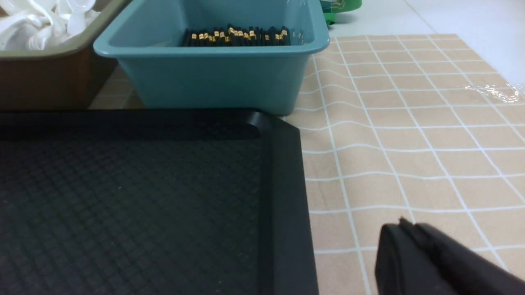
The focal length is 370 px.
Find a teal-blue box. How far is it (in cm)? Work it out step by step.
Position in the image: (213, 78)
Opposite edges: (110, 57), (309, 57)
Size in the image = 309 - 110 = 199 px
Physical size ≈ 18.8 cm
Depth = focal length × physical size / size in the image = 370 × 18.8 / 199 = 35.0 cm
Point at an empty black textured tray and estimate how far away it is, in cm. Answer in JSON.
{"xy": [122, 197], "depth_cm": 32.5}
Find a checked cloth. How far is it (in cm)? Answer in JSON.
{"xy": [410, 135], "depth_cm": 39.1}
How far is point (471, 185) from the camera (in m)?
0.332
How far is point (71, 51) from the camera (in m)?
0.361
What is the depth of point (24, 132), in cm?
40.2
